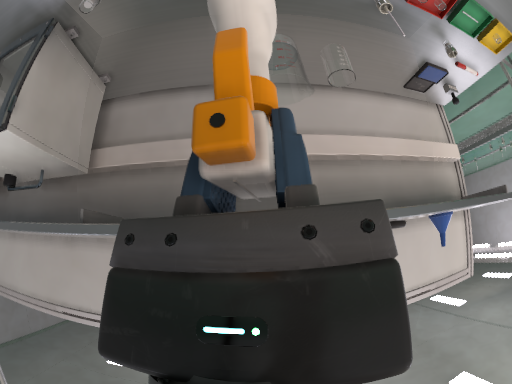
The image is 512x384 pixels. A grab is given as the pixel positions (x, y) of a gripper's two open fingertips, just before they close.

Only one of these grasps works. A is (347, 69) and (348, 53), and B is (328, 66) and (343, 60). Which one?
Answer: A

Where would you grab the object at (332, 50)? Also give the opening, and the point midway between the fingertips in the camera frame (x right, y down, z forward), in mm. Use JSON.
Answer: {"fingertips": [[320, 67], [353, 59]], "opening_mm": 86, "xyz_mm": [193, -307, 460]}

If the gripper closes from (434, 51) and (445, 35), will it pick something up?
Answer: No

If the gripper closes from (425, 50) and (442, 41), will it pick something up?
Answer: No

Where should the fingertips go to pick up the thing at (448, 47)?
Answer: [[441, 50], [455, 42]]

